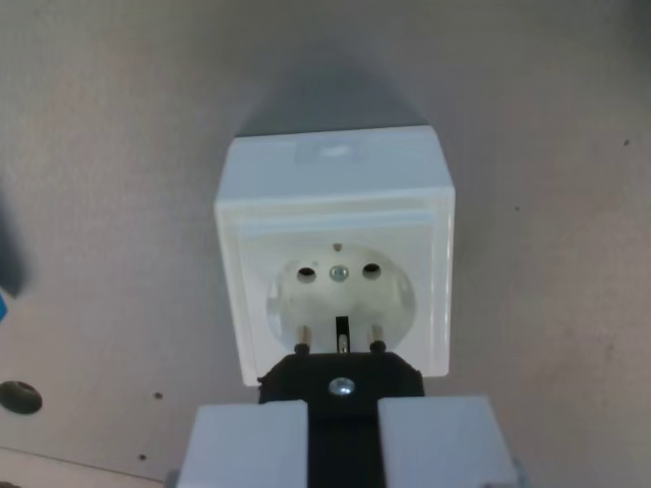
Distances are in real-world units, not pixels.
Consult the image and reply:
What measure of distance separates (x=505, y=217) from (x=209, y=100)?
0.10 meters

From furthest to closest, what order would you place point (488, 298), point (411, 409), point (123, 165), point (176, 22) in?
point (488, 298) > point (123, 165) > point (176, 22) > point (411, 409)

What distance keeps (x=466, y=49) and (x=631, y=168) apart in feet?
0.22

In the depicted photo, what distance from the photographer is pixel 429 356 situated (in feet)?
0.57

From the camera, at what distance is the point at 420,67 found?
184 mm

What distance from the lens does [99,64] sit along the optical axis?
0.599ft

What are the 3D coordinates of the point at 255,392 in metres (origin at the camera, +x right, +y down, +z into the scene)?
(-0.028, 0.054, 0.245)

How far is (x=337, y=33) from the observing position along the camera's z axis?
0.587 feet

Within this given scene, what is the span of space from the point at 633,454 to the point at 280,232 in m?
0.20

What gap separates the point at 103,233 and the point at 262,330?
0.08 metres

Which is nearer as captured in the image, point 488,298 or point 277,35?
point 277,35

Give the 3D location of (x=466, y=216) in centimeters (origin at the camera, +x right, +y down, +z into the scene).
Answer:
(4.7, -1.4, 20.8)

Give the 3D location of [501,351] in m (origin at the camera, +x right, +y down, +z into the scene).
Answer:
(0.067, 0.036, 0.236)

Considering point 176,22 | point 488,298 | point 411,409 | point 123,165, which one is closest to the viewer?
point 411,409

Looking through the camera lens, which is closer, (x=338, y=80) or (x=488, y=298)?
(x=338, y=80)

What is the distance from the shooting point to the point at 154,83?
0.608 ft

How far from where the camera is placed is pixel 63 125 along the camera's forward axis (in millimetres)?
191

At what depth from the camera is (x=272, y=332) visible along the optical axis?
0.17 m

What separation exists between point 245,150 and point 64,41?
6.0cm

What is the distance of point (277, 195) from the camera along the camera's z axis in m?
0.15

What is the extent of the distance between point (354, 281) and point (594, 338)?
0.11m

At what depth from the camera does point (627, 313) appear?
22.8cm
